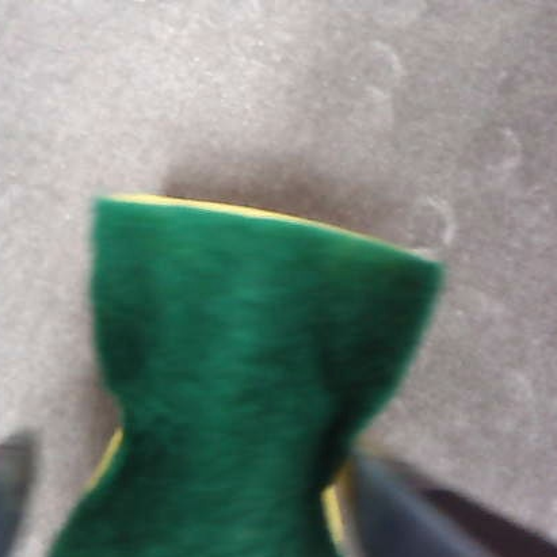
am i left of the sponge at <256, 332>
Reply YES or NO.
YES

